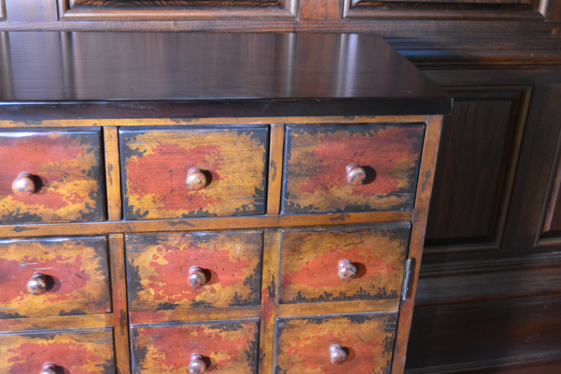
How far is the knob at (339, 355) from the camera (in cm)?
119.4
